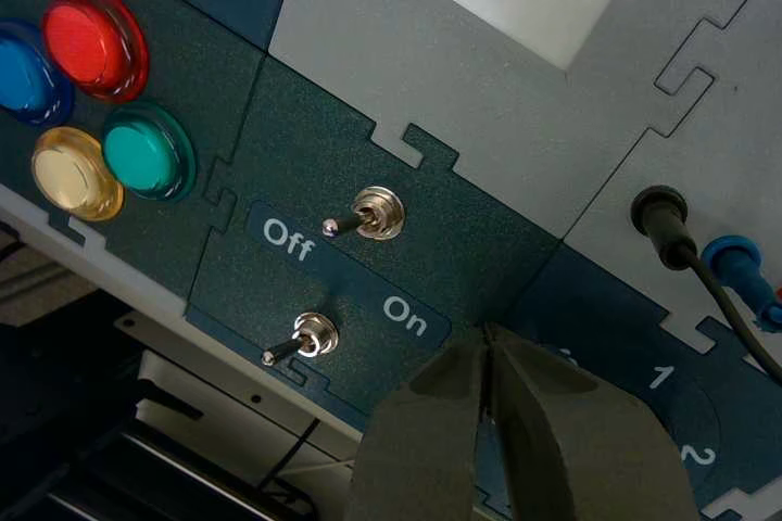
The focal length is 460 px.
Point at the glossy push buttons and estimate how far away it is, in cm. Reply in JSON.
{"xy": [96, 49], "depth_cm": 13.3}
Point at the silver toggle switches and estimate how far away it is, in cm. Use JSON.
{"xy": [378, 212], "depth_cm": 13.4}
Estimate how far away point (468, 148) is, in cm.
12.7
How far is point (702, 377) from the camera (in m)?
0.14
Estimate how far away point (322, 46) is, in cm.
12.6
